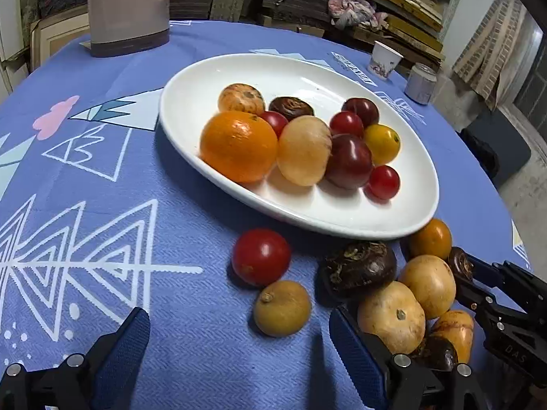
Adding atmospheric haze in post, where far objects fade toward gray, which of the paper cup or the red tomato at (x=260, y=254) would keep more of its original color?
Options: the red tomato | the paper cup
the red tomato
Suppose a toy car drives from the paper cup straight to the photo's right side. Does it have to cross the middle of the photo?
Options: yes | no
no
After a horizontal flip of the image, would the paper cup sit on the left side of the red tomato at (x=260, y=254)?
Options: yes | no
yes
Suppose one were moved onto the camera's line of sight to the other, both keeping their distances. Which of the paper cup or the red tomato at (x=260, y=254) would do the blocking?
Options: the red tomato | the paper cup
the red tomato
